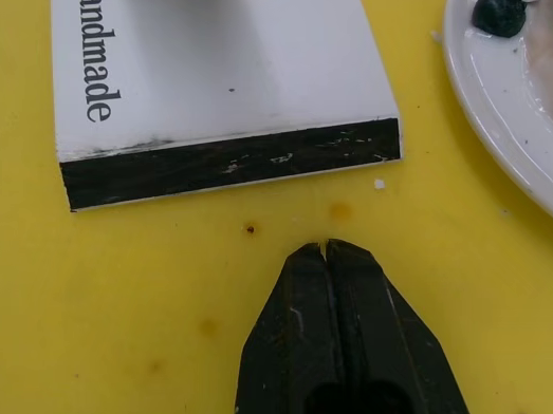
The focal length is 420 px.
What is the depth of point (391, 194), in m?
0.11
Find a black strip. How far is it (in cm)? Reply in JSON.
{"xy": [116, 179], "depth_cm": 9.8}
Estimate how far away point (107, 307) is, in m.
0.09
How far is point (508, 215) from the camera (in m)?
0.11
